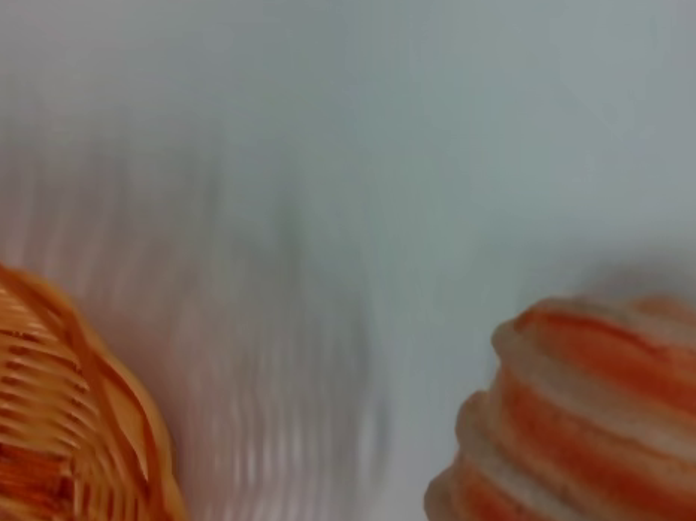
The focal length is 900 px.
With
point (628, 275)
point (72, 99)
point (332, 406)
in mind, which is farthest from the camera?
point (72, 99)

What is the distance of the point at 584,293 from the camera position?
200mm

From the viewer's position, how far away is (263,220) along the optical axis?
0.765 feet

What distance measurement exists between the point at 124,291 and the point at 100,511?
57 millimetres

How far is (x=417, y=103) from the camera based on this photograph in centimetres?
21.7

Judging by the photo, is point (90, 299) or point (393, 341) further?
point (90, 299)

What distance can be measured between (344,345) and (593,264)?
0.064 m

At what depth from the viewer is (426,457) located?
0.704 feet

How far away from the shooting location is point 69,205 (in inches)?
10.17

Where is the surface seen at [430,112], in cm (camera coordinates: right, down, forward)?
(2.0, -3.5, 21.5)

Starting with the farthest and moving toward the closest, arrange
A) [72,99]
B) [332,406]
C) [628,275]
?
[72,99], [332,406], [628,275]

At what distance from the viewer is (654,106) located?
194 mm

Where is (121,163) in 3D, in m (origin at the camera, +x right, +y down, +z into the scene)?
(-0.062, -0.027, 0.251)

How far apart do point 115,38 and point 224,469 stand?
122mm

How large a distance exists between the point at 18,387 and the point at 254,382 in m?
0.066

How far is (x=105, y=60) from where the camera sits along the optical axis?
254 mm

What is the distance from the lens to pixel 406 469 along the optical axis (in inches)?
8.52

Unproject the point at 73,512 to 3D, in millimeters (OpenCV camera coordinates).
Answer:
(-71, 66, 240)

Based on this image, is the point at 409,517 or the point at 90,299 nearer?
the point at 409,517

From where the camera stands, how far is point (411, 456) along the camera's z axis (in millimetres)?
216

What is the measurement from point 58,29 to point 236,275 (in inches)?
3.62

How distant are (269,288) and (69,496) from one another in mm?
76
